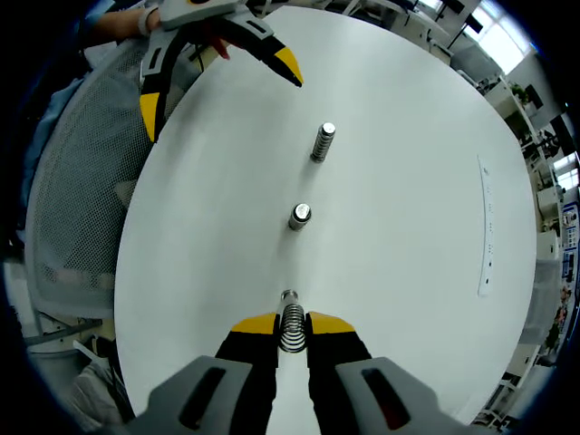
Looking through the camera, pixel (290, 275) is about 19 centimeters away.
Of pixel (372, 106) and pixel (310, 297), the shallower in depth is pixel (310, 297).
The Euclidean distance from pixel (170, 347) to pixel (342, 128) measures 36 centimeters.
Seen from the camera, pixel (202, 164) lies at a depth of 21 centimeters.
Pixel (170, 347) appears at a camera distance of 17 centimeters.
